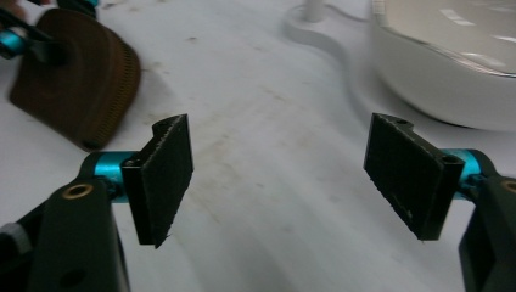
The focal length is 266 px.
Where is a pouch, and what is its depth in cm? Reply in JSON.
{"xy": [73, 73], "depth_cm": 18.7}
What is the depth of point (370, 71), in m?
0.202
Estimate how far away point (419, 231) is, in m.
0.082
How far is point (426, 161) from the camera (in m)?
0.079
